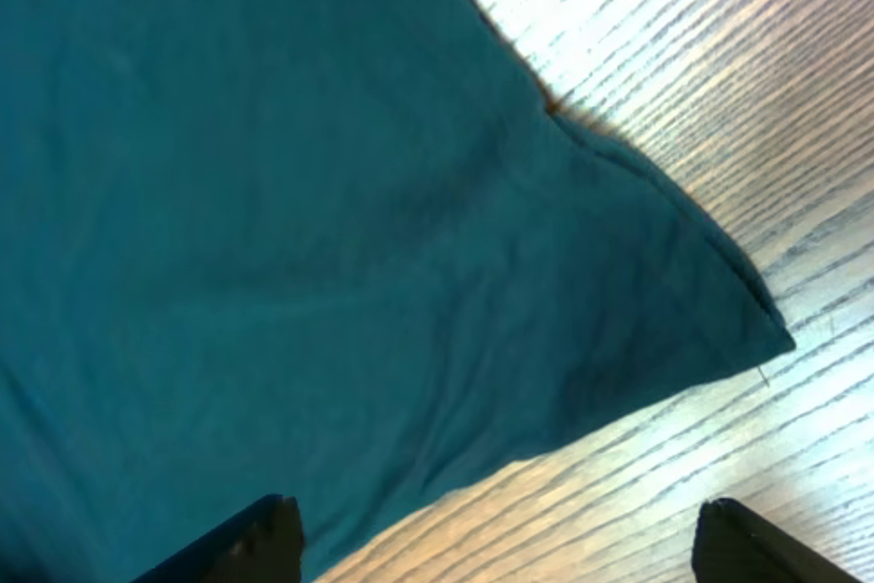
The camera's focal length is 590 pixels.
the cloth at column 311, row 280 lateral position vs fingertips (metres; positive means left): +0.077
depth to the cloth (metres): 0.240
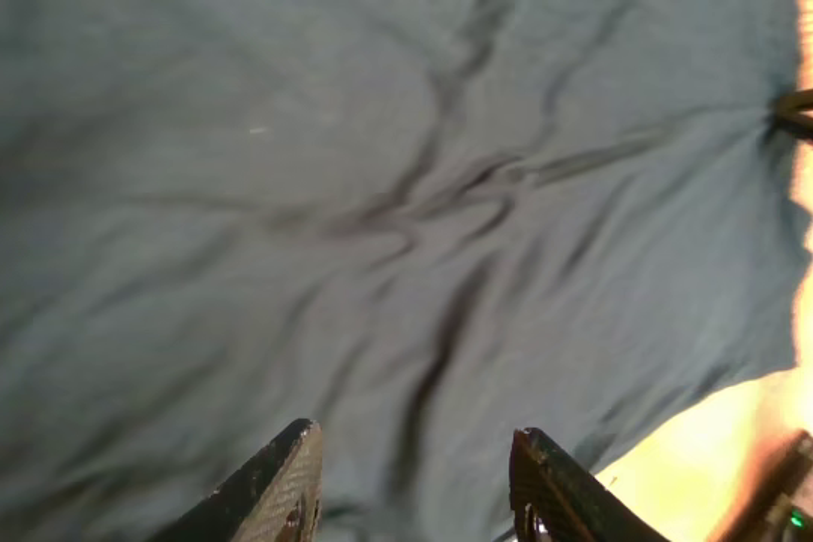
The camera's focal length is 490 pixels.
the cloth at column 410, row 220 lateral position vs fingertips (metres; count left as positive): +0.004
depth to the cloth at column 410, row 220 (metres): 0.218
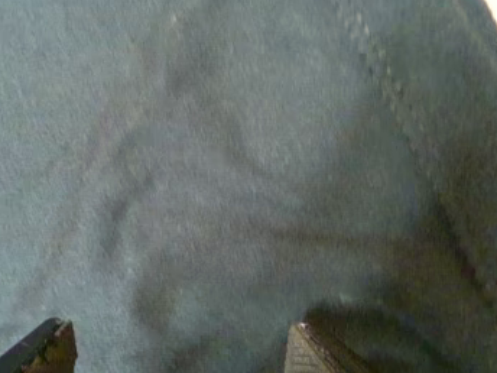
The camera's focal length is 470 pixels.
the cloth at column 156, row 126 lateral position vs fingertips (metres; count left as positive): +0.006
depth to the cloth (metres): 0.121
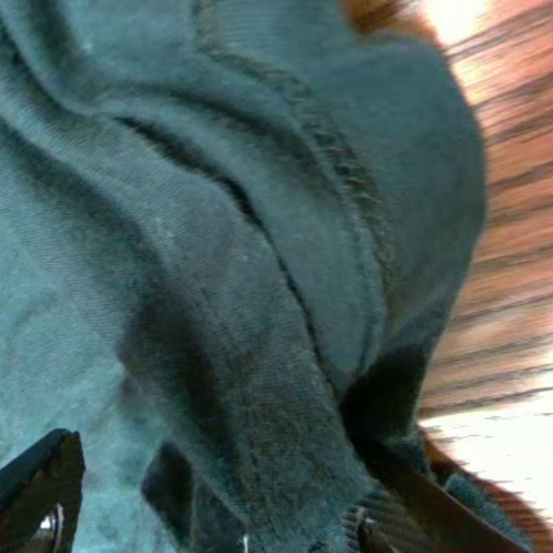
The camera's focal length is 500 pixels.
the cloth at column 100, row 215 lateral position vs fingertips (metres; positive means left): +0.020
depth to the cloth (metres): 0.091
